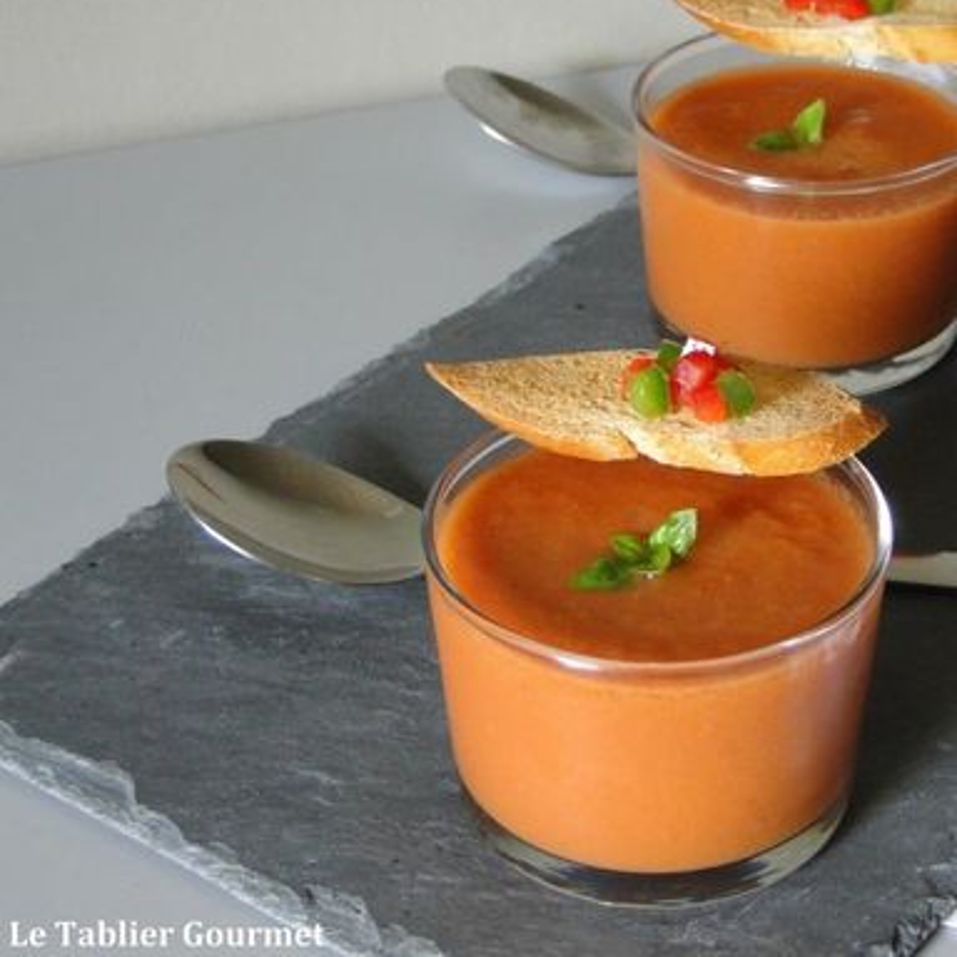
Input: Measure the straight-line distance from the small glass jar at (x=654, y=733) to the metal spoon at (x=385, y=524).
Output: about 12.7 centimeters
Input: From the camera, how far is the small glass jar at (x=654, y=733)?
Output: about 57.8 centimeters
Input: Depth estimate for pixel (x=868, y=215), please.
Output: about 74.2 centimeters
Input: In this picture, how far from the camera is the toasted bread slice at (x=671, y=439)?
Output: about 60.5 centimeters
